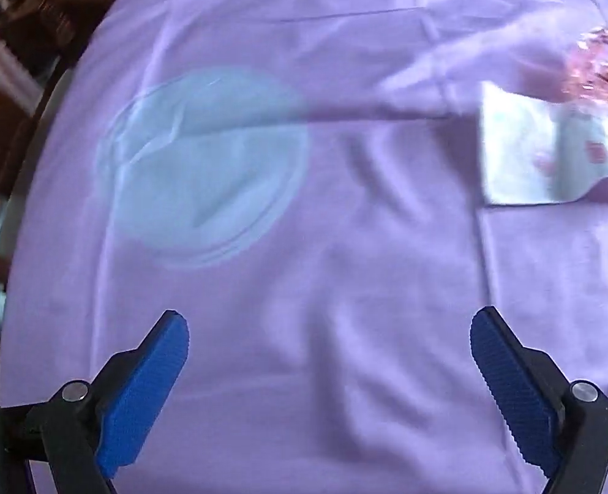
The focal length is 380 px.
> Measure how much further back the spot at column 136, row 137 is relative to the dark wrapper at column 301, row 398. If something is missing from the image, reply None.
None
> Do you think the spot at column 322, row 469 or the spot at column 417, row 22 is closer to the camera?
The closer one is the spot at column 322, row 469.
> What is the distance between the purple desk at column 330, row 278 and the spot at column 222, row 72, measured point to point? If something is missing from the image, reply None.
Roughly 7.0 inches.
